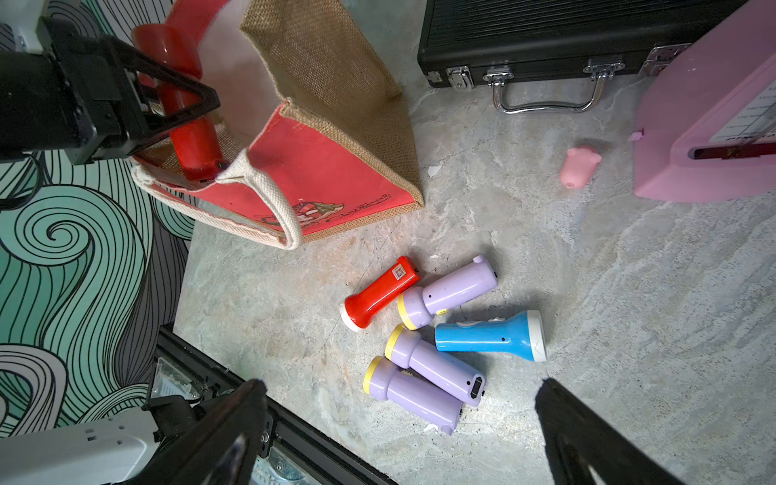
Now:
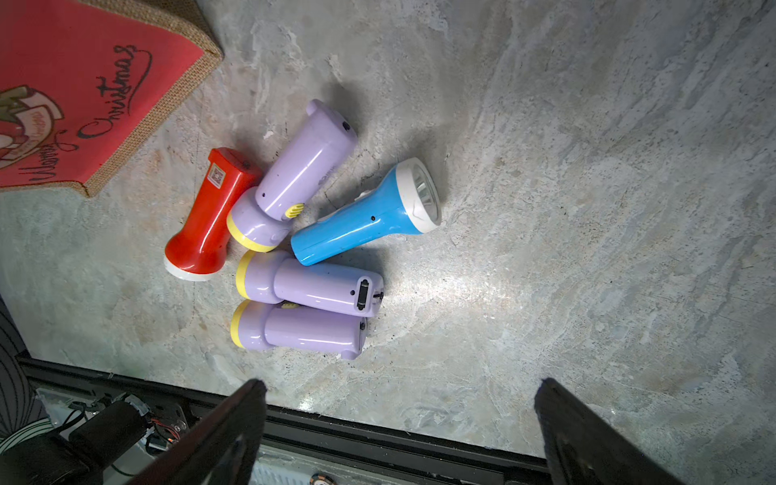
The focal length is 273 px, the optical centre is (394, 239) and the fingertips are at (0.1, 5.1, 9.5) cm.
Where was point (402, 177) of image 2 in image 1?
[532, 321]
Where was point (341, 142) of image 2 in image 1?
[491, 283]
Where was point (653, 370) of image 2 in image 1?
out of view
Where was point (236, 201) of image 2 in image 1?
[405, 291]
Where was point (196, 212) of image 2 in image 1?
[373, 286]
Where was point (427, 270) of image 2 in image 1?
[522, 387]
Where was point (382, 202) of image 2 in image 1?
[512, 331]
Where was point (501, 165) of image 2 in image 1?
[595, 334]
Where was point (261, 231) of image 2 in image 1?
[418, 317]
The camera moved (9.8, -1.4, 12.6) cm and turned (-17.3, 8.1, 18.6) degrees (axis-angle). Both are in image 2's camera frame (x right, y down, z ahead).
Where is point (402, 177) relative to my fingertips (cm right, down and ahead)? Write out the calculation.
In image 1: (532, 321)
Lens distortion: small
Corrected for the turn = (532, 321) rotated by (17.3, -8.1, -18.6) degrees = (489, 197)
Shift in x = 489 - 402 = 87 px
Pixels from centre = 489 - 394 = 95 px
Depth = (focal length · move right - pixels from centre · move ahead) / shift = (273 · 9.8 - 95 · 12.6) / 87 = (2675.4 - 1197) / 87 = 1478.4 / 87 = 17.0 cm
Right of the camera ≈ 0.5 cm
Down from the camera ≈ -3.6 cm
Offset = (right, down, depth) - fingertips = (0.5, -3.6, 17.0) - (0.1, 5.1, 9.5) = (0.4, -8.7, 7.5) cm
Between the fingers? no
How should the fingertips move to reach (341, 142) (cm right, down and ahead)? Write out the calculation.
In image 1: (491, 283)
Lens distortion: small
Corrected for the turn = (491, 283) rotated by (17.3, -8.1, -18.6) degrees = (446, 175)
Shift in x = 446 - 341 = 105 px
Pixels from centre = 446 - 394 = 52 px
Depth = (focal length · move right - pixels from centre · move ahead) / shift = (273 · 9.8 - 52 · 12.6) / 105 = (2675.4 - 655.2) / 105 = 2020.2 / 105 = 19.2 cm
Right of the camera ≈ -3.8 cm
Down from the camera ≈ -6.4 cm
Offset = (right, down, depth) - fingertips = (-3.8, -6.4, 19.2) - (0.1, 5.1, 9.5) = (-3.9, -11.5, 9.7) cm
Between the fingers? no
